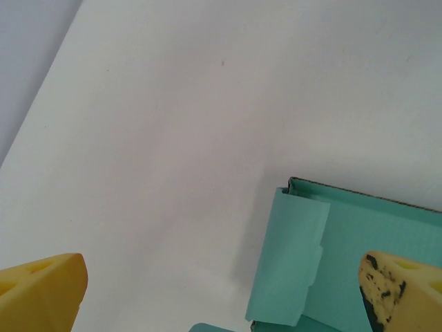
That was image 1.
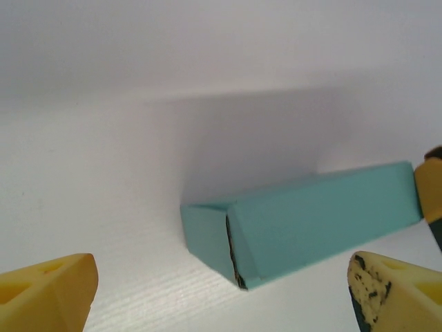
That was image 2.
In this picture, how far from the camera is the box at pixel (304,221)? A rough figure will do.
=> It's 15 cm away.
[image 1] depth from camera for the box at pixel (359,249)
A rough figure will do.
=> 21 cm.
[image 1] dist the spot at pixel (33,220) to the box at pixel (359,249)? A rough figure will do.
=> I'd say 40 cm.
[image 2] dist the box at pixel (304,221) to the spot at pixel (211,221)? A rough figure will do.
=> ~6 cm
